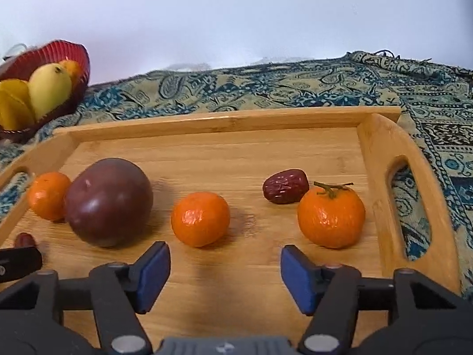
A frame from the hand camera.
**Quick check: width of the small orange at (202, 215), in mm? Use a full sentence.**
The width of the small orange at (202, 215) is 36 mm.

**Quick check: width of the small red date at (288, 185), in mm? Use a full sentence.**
The width of the small red date at (288, 185) is 22 mm.

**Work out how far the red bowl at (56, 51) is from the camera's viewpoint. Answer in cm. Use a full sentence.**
From the viewpoint of this photo, the red bowl at (56, 51) is 54.0 cm away.

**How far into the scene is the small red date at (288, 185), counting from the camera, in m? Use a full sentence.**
Relative to the camera, the small red date at (288, 185) sits at a depth of 0.215 m.

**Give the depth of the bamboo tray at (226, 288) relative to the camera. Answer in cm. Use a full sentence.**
The bamboo tray at (226, 288) is at a depth of 17.9 cm.

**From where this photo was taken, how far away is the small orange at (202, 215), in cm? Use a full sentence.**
The estimated depth of the small orange at (202, 215) from the camera is 19.3 cm.

